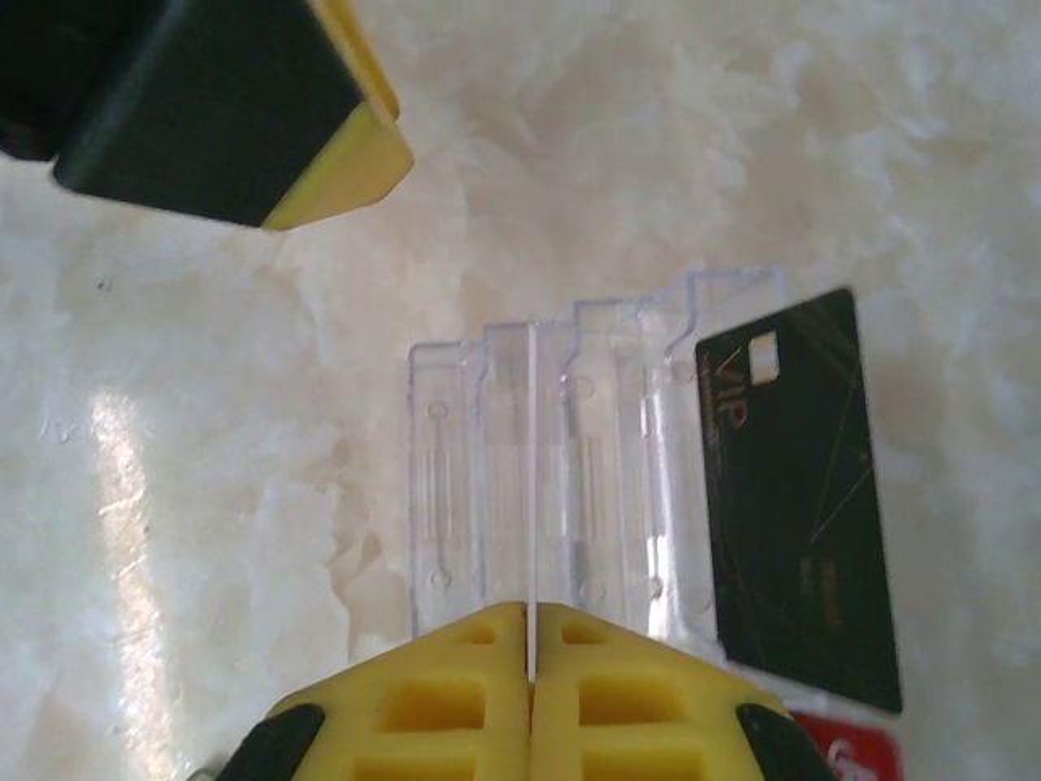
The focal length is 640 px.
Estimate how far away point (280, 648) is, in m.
0.225
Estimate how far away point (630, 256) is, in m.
0.256
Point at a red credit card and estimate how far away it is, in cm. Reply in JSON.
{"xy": [858, 752], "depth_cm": 13.1}
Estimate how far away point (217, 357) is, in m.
0.240
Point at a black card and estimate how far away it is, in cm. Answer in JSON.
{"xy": [804, 614], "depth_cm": 14.0}
